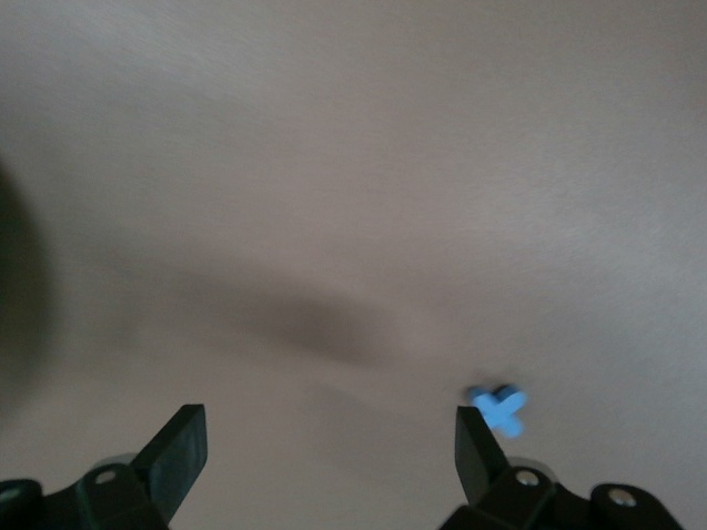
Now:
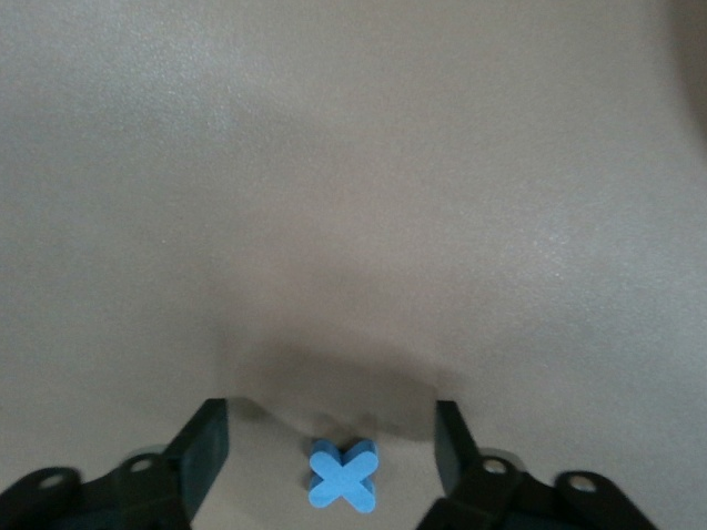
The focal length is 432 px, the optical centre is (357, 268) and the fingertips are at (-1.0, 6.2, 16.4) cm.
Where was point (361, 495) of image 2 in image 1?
[512, 424]
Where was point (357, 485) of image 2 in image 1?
[508, 417]
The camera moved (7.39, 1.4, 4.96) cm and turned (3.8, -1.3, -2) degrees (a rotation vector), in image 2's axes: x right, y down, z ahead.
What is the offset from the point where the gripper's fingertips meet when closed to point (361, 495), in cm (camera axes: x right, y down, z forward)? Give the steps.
Match in image 1: (512, 424)
Lens distortion: small
Without the rotation = (512, 424) rotated by (-3.8, 1.3, 2) degrees = (521, 464)
Parallax in x = 521 - 361 = 160 px
Pixels from centre = 521 - 357 = 164 px
Depth = (focal length * move right - pixels from centre * move ahead) / parallax = (432 * 7.39 - 164 * 4.96) / 160 = (3192.48 - 813.44) / 160 = 2379.04 / 160 = 14.9 cm
Right of the camera = (x - centre x) * depth / focal length = (361 - 357) * 14.9 / 432 = 0.1 cm
Down from the camera = (y - centre y) * depth / focal length = (495 - 268) * 14.9 / 432 = 7.8 cm
From the fingertips = (right, down, depth) - fingertips = (0.1, 7.8, 14.9) - (-1.0, 6.2, 16.4) = (1.1, 1.6, -1.5) cm
Is that point where the fingertips would close? maybe
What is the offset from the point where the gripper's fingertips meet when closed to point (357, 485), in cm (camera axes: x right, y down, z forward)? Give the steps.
Match in image 1: (508, 417)
Lens distortion: small
Without the rotation = (508, 417) rotated by (-3.8, 1.3, 2) degrees = (517, 457)
Parallax in x = 517 - 357 = 160 px
Pixels from centre = 517 - 357 = 160 px
Depth = (focal length * move right - pixels from centre * move ahead) / parallax = (432 * 7.39 - 160 * 4.96) / 160 = (3192.48 - 793.6) / 160 = 2398.88 / 160 = 15.0 cm
Right of the camera = (x - centre x) * depth / focal length = (357 - 357) * 15.0 / 432 = 0.0 cm
Down from the camera = (y - centre y) * depth / focal length = (485 - 268) * 15.0 / 432 = 7.5 cm
From the fingertips = (right, down, depth) - fingertips = (0.0, 7.5, 15.0) - (-1.0, 6.2, 16.4) = (1.0, 1.3, -1.4) cm
Is that point where the fingertips would close? maybe
